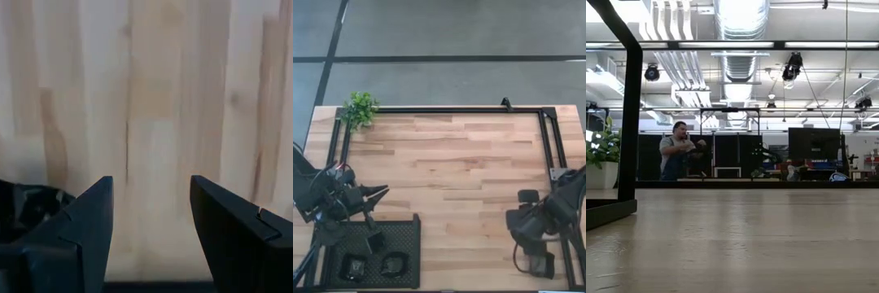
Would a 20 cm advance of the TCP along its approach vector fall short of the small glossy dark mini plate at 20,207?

No

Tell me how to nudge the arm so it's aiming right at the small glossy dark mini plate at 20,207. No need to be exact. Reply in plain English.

Move 12 cm left and 9 cm down to align with the small glossy dark mini plate at 20,207.

